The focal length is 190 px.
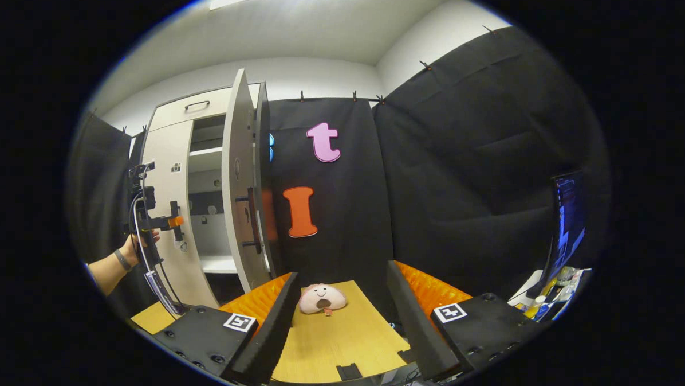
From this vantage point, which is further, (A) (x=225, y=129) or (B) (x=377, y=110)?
(B) (x=377, y=110)

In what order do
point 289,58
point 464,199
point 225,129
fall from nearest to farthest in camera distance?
point 225,129 < point 464,199 < point 289,58

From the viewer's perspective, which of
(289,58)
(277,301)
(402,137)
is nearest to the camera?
(277,301)

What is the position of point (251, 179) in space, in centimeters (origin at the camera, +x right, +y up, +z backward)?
(-24.2, 4.0, -44.6)

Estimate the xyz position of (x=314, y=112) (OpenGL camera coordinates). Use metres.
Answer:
(-0.161, 0.531, -0.960)

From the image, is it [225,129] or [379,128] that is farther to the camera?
[379,128]

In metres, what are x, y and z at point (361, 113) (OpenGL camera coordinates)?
(0.115, 0.537, -1.004)

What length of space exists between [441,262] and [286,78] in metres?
2.100

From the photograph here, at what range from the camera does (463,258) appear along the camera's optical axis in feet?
1.908

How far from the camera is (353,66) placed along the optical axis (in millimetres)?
1652

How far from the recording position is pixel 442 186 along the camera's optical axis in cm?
69.9

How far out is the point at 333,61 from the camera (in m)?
1.604

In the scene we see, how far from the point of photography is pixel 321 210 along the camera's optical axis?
915 mm

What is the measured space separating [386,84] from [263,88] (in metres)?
1.581

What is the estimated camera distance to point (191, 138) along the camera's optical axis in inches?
17.41

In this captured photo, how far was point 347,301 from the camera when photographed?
0.686 m

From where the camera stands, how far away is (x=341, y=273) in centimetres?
90.8

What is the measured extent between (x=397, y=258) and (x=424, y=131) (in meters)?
0.742

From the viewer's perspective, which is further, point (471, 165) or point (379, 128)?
point (379, 128)

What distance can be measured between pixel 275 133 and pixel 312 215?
21.18 inches

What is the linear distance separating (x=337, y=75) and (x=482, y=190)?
1834mm

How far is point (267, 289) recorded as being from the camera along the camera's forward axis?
0.105m

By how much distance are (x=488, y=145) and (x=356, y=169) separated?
2.167 feet
